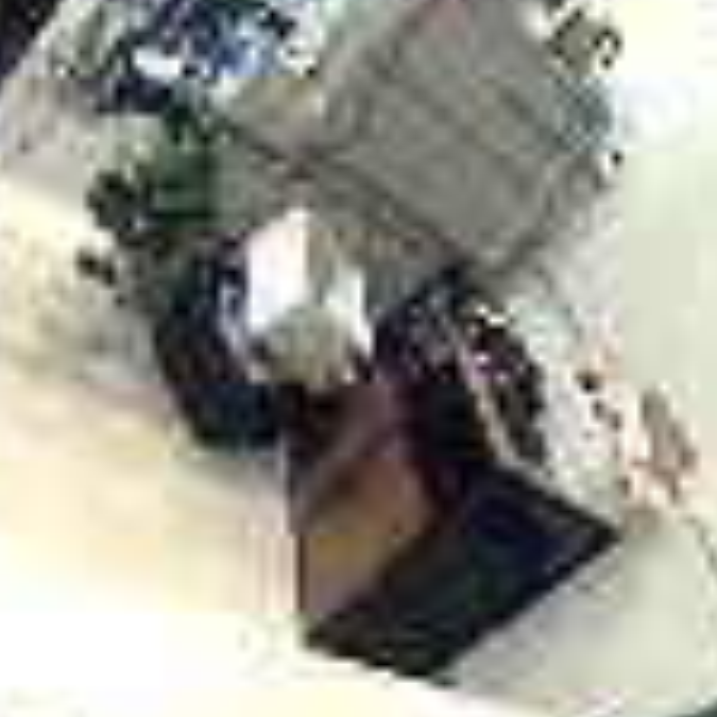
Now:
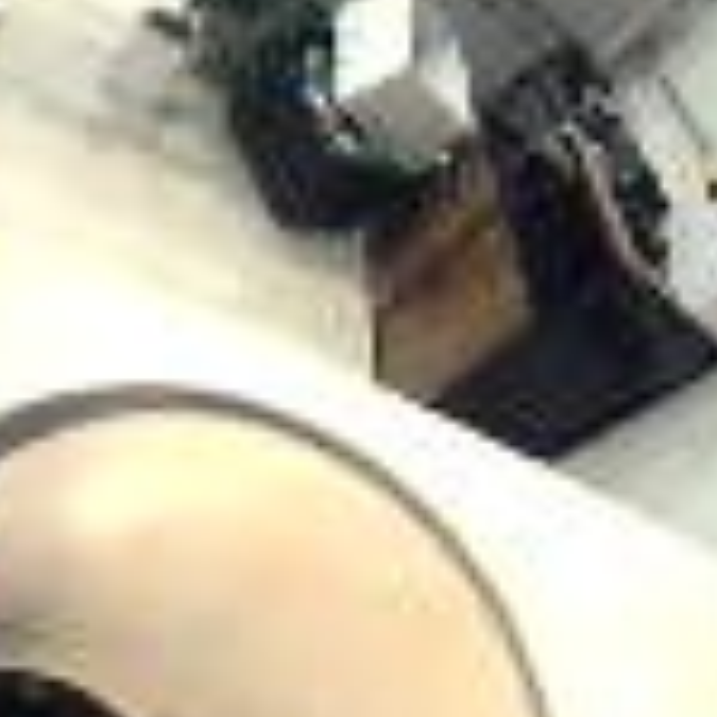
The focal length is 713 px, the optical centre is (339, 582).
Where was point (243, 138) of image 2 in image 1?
[167, 364]
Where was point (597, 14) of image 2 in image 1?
[477, 225]
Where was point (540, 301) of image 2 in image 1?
[436, 506]
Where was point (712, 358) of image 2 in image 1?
[599, 538]
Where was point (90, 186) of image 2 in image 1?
[28, 419]
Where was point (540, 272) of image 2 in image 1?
[434, 479]
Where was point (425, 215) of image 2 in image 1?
[334, 427]
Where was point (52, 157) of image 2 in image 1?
out of view
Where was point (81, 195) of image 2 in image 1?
[18, 429]
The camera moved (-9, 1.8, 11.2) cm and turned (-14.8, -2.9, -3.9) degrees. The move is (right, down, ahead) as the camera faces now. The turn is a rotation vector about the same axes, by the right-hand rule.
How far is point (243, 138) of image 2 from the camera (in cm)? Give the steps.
In image 1: (167, 364)
Lens distortion: too large to triangulate
Depth ≈ 174.7 cm
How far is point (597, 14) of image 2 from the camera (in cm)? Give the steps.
In image 1: (477, 225)
Lens distortion: too large to triangulate
Depth ≈ 161.7 cm
